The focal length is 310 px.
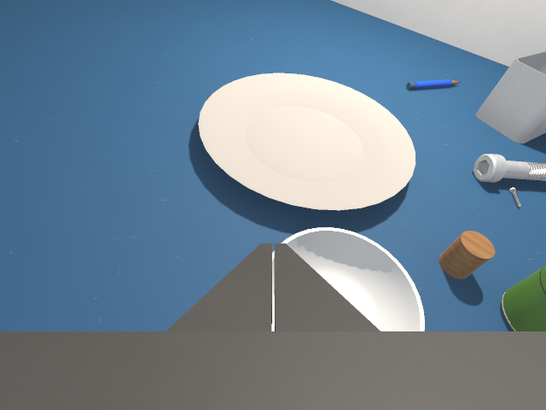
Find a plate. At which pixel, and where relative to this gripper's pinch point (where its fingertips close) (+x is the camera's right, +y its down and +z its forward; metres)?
[307, 141], offset (0.039, -0.097, 0.202)

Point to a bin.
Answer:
(519, 100)

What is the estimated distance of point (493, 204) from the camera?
33.1cm

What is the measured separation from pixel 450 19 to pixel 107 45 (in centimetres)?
67.6

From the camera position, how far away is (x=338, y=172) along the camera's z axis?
0.323 meters

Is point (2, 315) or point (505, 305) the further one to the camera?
point (505, 305)

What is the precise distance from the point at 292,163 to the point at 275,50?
10.78 inches

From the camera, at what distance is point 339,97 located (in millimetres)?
404

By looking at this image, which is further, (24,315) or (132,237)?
(132,237)

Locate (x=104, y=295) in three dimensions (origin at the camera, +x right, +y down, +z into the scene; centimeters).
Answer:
(-11.5, 6.2, 21.3)

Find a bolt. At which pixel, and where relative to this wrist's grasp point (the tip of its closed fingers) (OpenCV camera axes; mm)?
(515, 196), offset (264, -35, 190)

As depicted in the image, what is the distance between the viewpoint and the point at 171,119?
35.0 centimetres

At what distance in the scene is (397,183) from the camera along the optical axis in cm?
30.1

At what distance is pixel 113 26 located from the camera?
1.580 feet

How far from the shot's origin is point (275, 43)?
1.708ft

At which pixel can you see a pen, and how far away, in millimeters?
[431, 84], 482 millimeters

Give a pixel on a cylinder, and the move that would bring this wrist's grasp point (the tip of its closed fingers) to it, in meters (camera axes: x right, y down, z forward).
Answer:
(466,254), offset (0.151, 0.014, 0.095)

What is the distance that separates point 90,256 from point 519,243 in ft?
1.244

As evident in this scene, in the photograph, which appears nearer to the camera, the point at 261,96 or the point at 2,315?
the point at 2,315

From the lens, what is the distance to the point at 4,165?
275 mm

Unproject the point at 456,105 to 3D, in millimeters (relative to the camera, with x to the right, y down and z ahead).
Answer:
(275, -149, 466)

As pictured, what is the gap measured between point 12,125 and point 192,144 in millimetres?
176
